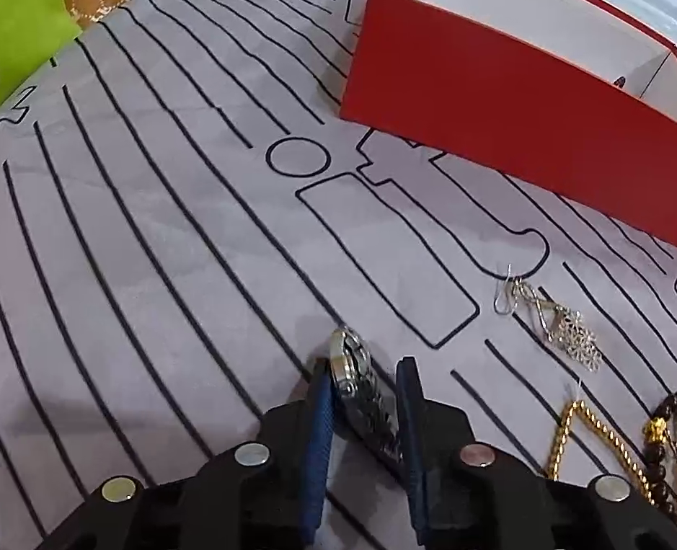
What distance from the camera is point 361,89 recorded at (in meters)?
0.178

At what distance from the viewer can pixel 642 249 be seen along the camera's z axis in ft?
0.613

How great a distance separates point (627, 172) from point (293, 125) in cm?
15.5

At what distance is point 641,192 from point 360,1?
22.5 cm

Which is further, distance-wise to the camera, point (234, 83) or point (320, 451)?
point (234, 83)

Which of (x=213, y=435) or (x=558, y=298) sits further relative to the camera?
(x=558, y=298)

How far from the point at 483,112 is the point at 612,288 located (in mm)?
96

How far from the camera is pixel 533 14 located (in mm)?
270

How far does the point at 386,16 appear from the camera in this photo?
0.147 meters

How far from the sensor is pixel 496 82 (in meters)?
0.157

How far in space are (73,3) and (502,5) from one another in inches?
12.91

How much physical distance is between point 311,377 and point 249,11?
0.225 meters

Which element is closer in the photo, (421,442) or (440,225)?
(421,442)

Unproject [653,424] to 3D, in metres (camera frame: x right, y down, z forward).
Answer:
(0.122, 0.061, 0.134)

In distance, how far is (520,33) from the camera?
0.286m

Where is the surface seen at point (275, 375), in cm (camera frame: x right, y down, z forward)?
(-1.8, 2.9, 12.7)

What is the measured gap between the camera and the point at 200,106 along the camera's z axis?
17.9 centimetres

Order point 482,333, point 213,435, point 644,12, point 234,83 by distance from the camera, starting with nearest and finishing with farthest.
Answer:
point 213,435 < point 482,333 < point 234,83 < point 644,12

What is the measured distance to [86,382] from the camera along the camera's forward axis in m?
0.112

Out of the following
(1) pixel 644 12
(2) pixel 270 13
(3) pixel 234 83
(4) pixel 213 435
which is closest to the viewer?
(4) pixel 213 435

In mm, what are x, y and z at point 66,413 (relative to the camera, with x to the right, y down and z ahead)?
(-78, 40, 106)

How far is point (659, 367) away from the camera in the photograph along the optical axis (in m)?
0.152

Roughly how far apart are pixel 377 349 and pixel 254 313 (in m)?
0.040
